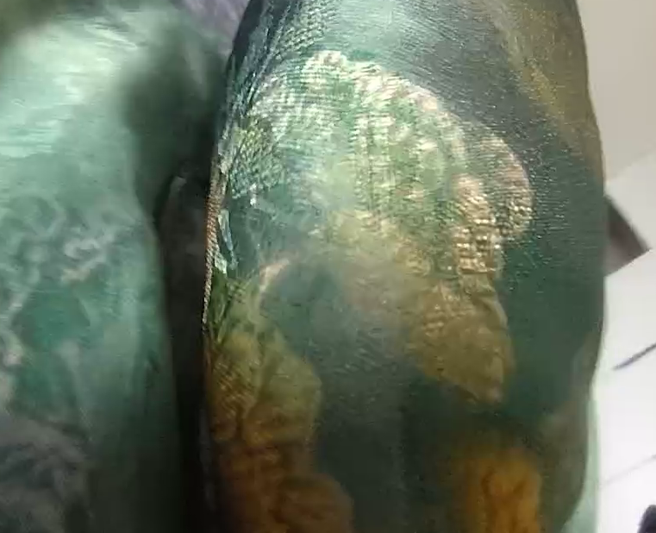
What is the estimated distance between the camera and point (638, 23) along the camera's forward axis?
1937 millimetres

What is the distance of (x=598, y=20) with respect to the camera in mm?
1929

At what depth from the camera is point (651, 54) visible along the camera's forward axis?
2069mm

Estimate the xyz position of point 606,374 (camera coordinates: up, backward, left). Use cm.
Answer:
(-42.6, -222.1, -131.4)

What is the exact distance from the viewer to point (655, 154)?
2.546 metres

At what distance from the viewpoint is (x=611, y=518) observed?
1861 millimetres

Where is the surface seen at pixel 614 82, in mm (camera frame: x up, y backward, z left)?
(950, -2198, -1370)

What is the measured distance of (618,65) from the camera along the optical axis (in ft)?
6.951

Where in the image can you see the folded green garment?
(191, 357)

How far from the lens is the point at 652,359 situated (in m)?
2.102

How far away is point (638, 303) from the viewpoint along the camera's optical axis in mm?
2281
